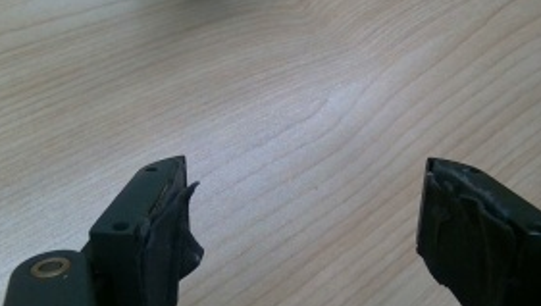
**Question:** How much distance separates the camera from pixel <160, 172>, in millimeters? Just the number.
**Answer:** 92

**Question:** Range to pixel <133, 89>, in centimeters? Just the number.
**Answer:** 16.7

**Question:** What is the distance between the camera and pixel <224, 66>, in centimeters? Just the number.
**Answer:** 18.1

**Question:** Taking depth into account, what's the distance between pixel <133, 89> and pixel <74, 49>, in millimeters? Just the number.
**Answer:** 29

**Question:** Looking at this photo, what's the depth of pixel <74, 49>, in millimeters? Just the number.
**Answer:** 168

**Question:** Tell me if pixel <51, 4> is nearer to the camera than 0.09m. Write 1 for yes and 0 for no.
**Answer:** 0

